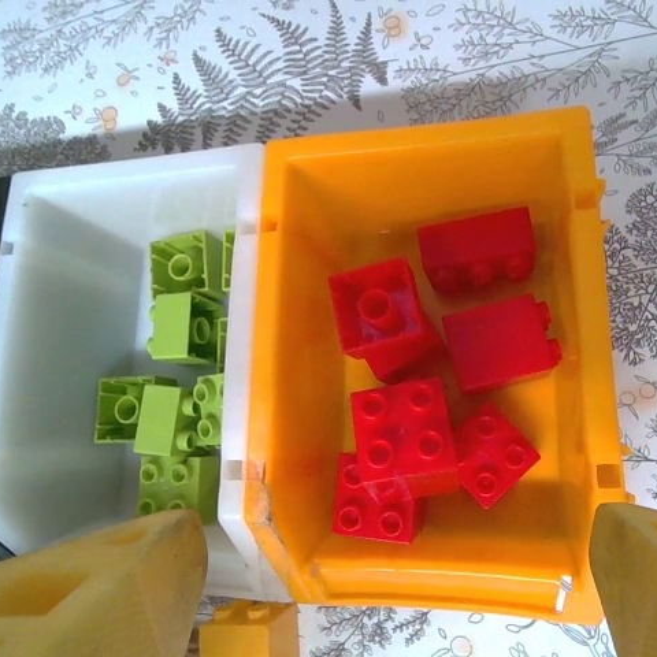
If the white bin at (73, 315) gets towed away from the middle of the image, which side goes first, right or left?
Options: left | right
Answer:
left
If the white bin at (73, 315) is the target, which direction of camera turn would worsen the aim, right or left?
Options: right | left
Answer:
right
